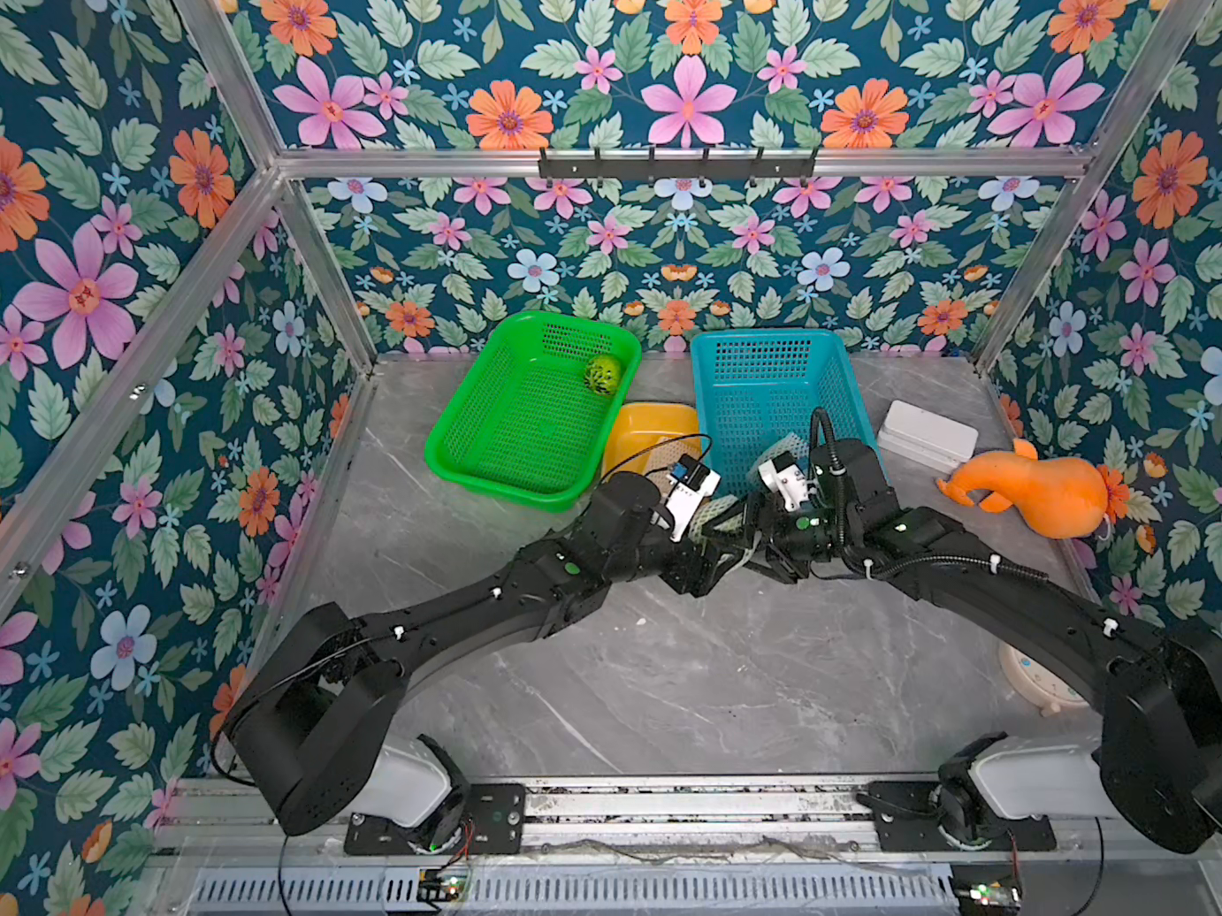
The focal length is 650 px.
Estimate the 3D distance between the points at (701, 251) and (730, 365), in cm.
20.5
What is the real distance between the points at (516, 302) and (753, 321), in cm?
43.6
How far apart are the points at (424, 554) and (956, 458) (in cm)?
84.4
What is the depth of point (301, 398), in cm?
106.7
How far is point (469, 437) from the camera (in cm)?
107.5
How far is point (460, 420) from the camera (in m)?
1.042
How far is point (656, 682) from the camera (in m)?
0.859
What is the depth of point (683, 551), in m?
0.719
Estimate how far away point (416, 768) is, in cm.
58.8
